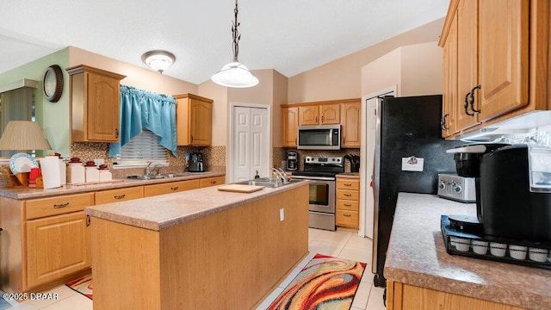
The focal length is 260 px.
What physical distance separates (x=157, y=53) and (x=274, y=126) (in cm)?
212

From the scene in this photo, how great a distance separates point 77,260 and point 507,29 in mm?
3364

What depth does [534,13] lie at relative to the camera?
67 cm

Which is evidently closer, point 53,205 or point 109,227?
point 109,227

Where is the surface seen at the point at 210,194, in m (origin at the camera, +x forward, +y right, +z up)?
(2.01, -0.51, -0.30)

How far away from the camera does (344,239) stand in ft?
12.1

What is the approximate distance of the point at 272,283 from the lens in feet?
7.49

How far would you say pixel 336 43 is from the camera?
401cm

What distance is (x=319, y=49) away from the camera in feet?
13.6

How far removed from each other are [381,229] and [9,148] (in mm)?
3596

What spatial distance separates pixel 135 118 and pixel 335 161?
10.5ft

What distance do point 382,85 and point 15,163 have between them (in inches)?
163

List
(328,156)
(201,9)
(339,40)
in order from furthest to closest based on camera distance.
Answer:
(328,156)
(339,40)
(201,9)

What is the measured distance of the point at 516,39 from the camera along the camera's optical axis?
0.72m

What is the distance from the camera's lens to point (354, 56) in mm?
4434

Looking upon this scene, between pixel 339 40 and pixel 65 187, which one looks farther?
pixel 339 40

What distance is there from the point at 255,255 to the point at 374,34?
11.7 feet

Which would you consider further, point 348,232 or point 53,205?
point 348,232

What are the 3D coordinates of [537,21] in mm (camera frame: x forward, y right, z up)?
(655, 665, 340)

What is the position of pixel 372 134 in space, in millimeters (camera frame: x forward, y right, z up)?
(3600, 1351, 282)

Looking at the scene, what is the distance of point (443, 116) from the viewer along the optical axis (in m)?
1.93

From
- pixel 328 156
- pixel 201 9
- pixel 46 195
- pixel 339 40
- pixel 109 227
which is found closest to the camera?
pixel 109 227

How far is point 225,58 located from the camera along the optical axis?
3.99 meters
